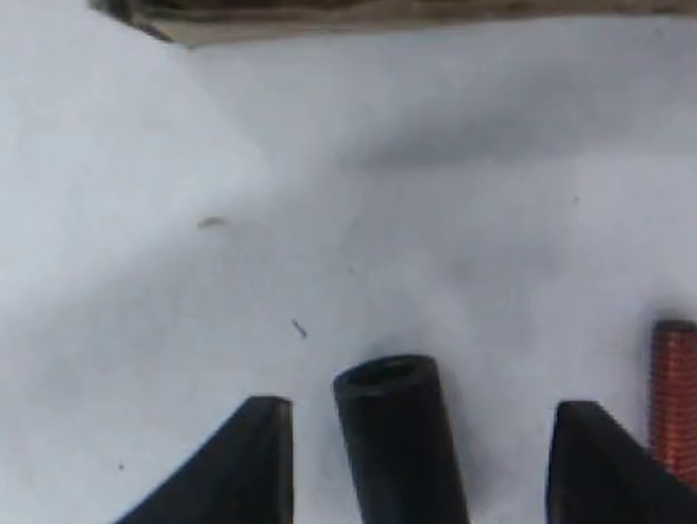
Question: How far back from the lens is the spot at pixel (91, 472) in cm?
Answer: 15.1 centimetres

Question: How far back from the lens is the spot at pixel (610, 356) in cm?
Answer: 15.0 centimetres

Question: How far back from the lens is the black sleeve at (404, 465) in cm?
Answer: 13.6 centimetres

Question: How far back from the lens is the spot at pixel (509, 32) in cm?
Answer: 14.1 centimetres

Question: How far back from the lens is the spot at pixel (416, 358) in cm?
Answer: 14.7 centimetres

